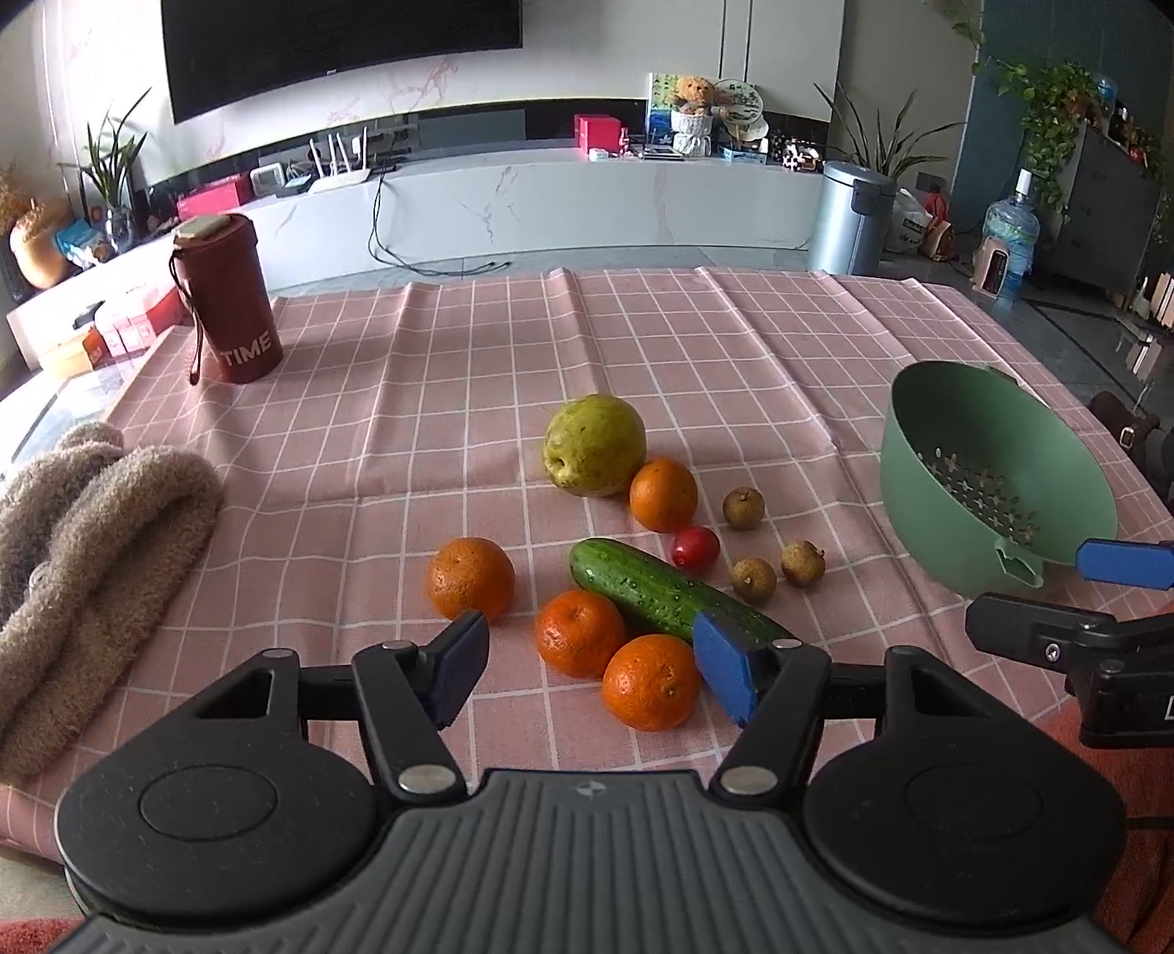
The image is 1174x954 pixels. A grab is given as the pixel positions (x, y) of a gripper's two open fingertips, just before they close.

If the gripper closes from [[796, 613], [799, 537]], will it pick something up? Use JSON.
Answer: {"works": true}

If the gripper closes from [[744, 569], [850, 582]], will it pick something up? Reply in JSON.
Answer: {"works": false, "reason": "blocked"}

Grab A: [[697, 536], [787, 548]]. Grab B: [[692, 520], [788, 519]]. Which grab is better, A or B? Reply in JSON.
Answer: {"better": "B", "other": "misses"}

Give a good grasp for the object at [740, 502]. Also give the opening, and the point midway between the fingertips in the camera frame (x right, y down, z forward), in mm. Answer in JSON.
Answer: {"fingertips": [[697, 512], [783, 522]], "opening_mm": 56, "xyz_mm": [95, 17, 334]}

